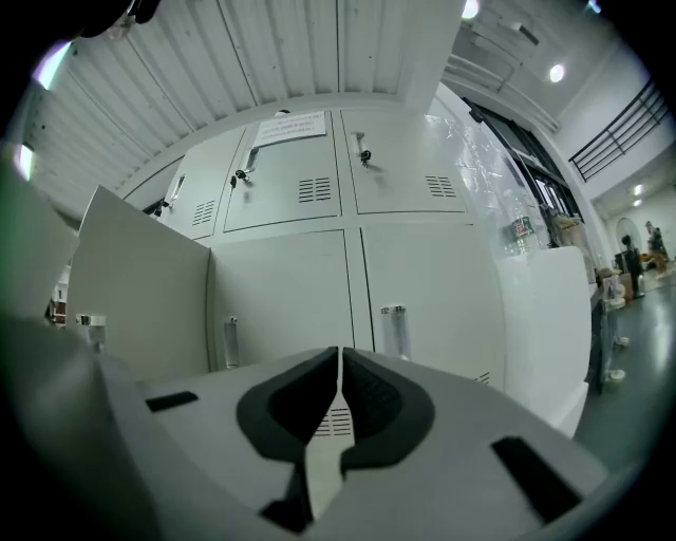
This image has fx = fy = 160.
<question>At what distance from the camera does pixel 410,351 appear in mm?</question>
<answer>237</answer>
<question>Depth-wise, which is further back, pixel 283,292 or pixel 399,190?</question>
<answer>pixel 399,190</answer>
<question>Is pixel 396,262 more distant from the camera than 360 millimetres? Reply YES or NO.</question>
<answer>NO</answer>
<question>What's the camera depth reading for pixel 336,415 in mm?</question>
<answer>218</answer>
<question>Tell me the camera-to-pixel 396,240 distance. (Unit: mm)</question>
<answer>283</answer>
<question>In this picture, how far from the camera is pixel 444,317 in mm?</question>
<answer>249</answer>
